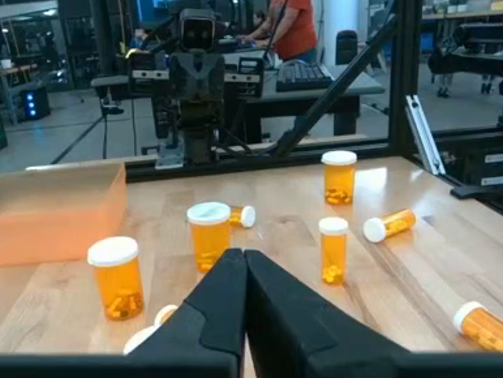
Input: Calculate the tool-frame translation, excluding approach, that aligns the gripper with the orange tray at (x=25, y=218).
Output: Left 0.218 metres, down 0.131 metres
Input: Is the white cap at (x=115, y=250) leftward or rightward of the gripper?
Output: Left
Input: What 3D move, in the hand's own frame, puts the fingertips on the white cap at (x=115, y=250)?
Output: Left 0.093 metres, down 0.118 metres, forward 0.240 metres
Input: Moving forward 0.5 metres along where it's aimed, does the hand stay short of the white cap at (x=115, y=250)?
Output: Nope
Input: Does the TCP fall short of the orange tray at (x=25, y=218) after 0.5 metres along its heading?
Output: Nope
